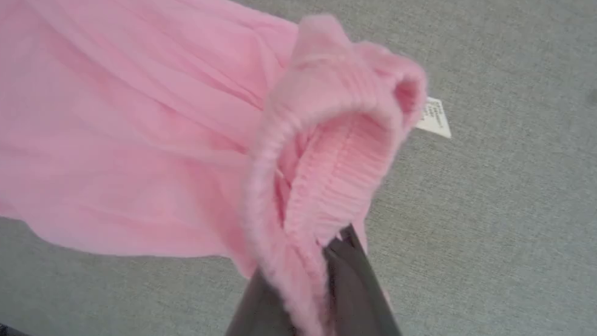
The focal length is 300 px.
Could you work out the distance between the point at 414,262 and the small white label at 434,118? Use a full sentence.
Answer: From the point at 414,262 to the small white label at 434,118 it is 83 millimeters.
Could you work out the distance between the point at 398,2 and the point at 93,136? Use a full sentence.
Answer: From the point at 398,2 to the point at 93,136 it is 179 millimeters.
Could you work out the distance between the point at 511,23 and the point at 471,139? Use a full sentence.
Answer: From the point at 511,23 to the point at 471,139 it is 69 millimeters.
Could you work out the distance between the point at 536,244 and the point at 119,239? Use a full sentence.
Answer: From the point at 536,244 to the point at 119,239 it is 244 millimeters.
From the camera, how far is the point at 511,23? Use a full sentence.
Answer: In camera coordinates, the point at 511,23 has a depth of 167 millimeters.
